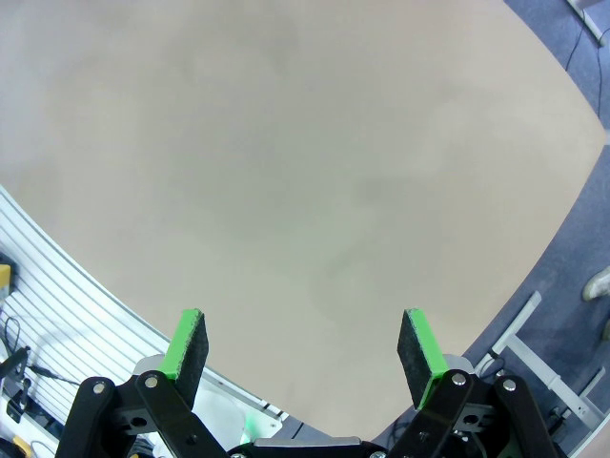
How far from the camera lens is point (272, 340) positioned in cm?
40.0

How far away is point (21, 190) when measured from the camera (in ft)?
1.177

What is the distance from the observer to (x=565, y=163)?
361mm

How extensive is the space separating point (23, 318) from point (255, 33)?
707mm

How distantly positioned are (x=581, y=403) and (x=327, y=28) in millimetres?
1308

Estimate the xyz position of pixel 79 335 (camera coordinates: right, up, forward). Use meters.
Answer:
(-0.430, -0.190, 0.540)

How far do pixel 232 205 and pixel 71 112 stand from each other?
247mm

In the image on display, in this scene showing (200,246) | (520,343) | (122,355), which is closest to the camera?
(200,246)

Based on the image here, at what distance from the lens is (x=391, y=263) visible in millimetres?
382

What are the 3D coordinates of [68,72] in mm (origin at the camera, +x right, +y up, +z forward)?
(-303, 207, 332)

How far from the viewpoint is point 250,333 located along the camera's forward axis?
0.398 metres

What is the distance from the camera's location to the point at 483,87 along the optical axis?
0.343 meters

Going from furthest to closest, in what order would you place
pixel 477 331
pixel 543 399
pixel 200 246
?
pixel 543 399 > pixel 477 331 > pixel 200 246

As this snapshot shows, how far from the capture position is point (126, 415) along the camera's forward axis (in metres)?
0.083

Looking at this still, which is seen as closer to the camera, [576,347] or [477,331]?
[477,331]

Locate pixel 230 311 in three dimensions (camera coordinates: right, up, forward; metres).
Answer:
(-0.088, -0.089, 0.391)

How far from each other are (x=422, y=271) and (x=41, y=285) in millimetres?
662

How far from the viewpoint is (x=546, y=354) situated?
4.566 ft

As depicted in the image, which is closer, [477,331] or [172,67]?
[172,67]

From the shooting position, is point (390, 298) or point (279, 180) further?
point (390, 298)

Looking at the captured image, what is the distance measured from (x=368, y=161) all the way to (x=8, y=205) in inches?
26.01

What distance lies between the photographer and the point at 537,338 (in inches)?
53.83

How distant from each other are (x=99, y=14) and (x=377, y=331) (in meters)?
0.534
